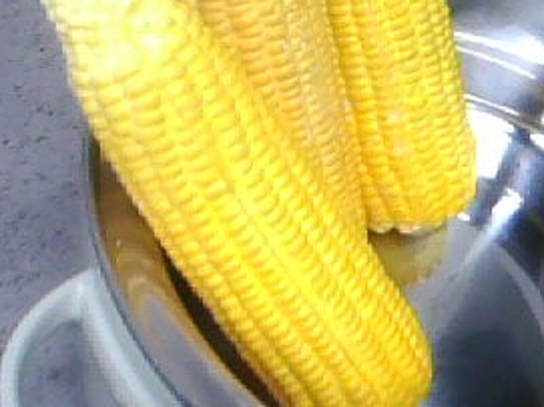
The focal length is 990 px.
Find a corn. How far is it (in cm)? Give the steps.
Location: (292, 281)
Edge pixels: (151, 227), (286, 133)
Span in pixels = sqrt((286 - 151)^2 + (227 - 133)^2) = 165 px
True span: about 4.5 cm
Distance from the camera = focal length * true span / span in pixels = 990 * 4.5 / 165 = 27.0 cm
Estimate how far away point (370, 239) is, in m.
0.37
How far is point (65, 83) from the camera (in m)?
0.47
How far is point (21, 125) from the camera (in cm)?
44.8
